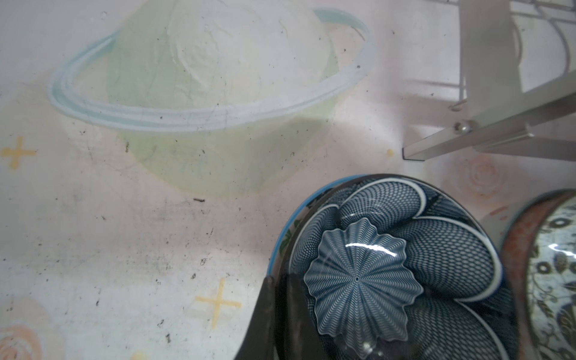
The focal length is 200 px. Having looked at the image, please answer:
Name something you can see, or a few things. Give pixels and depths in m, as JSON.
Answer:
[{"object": "dark blue bowl", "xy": [389, 265], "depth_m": 0.137}]

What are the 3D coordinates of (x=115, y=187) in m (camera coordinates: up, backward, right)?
(-0.010, -0.156, -0.127)

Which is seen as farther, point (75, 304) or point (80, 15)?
point (80, 15)

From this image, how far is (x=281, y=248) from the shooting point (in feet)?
0.323

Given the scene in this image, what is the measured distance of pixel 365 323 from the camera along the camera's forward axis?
0.441ft

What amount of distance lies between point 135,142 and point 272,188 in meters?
0.115

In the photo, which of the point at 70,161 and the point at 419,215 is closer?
the point at 419,215

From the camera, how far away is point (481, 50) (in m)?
0.130

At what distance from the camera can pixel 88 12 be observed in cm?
17.4

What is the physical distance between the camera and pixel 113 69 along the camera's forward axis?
169 mm

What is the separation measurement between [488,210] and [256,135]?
0.209 m

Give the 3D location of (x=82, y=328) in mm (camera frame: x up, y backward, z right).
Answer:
(-101, -141, -138)

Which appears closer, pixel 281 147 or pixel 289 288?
pixel 289 288

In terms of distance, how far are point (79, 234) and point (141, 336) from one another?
3.27 inches

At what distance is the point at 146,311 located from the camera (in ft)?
0.476

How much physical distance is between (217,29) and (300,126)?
11.1 cm

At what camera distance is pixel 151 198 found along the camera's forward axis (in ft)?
0.513

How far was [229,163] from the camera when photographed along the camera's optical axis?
0.539 ft
